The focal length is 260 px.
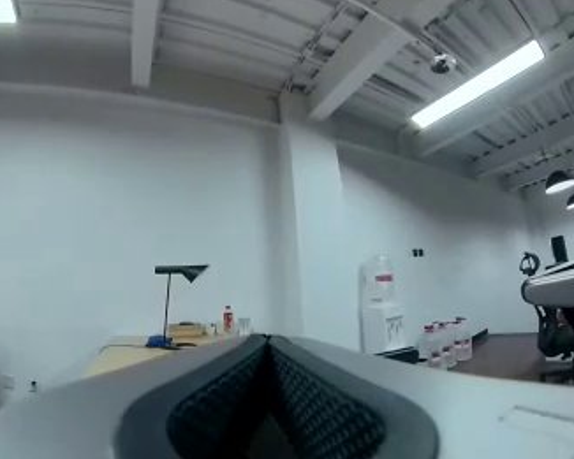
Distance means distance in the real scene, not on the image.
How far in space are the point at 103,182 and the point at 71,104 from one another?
0.776m

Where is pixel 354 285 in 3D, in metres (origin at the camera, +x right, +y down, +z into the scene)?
(0.607, 0.508, 2.338)

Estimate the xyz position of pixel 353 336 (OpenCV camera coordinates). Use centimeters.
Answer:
(57.7, 93.5, 221.8)

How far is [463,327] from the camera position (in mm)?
2963

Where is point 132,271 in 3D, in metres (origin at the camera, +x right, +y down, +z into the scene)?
(-1.103, 0.325, 1.717)

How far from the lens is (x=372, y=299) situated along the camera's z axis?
2.487 meters

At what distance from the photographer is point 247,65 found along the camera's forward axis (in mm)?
2151

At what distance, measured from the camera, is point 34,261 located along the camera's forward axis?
1369mm

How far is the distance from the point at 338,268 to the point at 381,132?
2043mm

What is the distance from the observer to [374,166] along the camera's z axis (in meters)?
3.122

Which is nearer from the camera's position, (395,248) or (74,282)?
(74,282)

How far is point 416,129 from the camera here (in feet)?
11.138

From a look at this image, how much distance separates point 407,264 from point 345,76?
88.51 inches

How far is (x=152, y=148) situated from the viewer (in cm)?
192.1

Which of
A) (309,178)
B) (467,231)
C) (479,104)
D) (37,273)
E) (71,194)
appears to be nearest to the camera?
(37,273)

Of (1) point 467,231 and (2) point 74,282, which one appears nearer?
(2) point 74,282

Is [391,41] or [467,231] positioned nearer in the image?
[391,41]

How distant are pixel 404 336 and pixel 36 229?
320.4cm

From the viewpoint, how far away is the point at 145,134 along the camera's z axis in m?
1.907

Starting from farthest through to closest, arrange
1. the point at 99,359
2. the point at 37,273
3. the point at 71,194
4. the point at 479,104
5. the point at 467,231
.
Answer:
1. the point at 467,231
2. the point at 479,104
3. the point at 71,194
4. the point at 37,273
5. the point at 99,359

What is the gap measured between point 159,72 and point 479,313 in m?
5.416

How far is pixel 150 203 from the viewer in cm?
185.5

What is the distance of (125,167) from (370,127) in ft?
9.323
